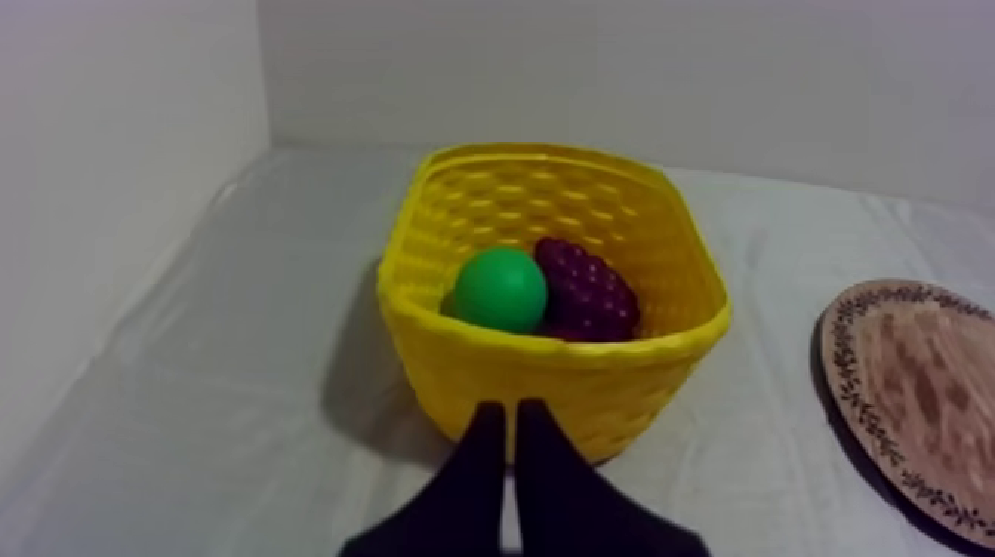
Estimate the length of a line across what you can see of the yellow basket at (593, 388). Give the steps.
Real span ≈ 18.0 cm
Opposite edges: (377, 273), (729, 326)
Span in the image = √((729 − 377)² + (326 − 273)²) = 356 px
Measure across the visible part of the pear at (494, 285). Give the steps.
Real span ≈ 5.9 cm
Opposite edges: (457, 278), (547, 296)
Span in the image = √((547 − 457)² + (296 − 278)²) = 92 px
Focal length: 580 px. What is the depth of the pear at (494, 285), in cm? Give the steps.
Distance from the camera = focal length × real span ÷ span in the image = 580 × 5.9 ÷ 92 = 37.2 cm
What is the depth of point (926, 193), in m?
0.625
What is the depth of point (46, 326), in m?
0.323
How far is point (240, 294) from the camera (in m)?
0.446
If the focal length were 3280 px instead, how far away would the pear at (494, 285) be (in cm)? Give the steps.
Distance from the camera = focal length × real span ÷ span in the image = 3280 × 5.9 ÷ 92 = 210.3 cm
